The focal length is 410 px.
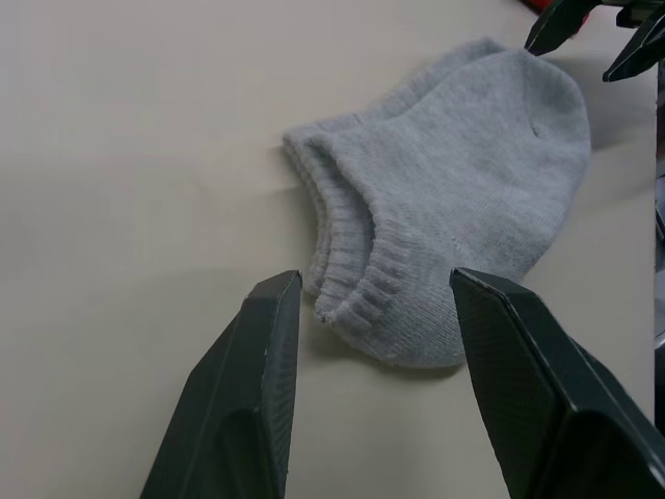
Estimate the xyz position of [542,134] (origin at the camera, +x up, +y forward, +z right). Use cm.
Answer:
(5.3, 19.1, 10.1)

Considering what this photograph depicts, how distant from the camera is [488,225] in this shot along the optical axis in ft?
0.481

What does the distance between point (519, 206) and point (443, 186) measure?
34mm

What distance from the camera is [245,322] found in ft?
0.231

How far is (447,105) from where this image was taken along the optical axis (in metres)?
0.177

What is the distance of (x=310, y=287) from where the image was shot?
12.2 centimetres

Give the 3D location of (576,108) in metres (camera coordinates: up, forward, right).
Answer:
(0.068, 0.198, 0.121)

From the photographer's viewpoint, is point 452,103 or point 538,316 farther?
point 452,103

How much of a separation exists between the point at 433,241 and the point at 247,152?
0.233 ft

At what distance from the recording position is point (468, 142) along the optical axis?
0.563ft

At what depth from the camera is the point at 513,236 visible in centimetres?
14.8

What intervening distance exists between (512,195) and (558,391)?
11.9 centimetres

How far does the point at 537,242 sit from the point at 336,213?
0.082 metres

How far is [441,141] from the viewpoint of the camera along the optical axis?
166 millimetres

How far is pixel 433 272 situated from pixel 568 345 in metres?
0.055

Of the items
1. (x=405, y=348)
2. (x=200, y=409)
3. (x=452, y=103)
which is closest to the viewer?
(x=200, y=409)

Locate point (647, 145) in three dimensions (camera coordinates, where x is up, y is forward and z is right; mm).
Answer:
(65, 258, 204)

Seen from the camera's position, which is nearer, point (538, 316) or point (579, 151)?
point (538, 316)

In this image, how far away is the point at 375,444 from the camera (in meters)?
0.103

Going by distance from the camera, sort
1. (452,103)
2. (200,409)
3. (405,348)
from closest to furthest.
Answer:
(200,409)
(405,348)
(452,103)

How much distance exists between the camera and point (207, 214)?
0.126 meters

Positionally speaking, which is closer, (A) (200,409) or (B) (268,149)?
(A) (200,409)

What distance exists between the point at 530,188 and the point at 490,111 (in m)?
0.041
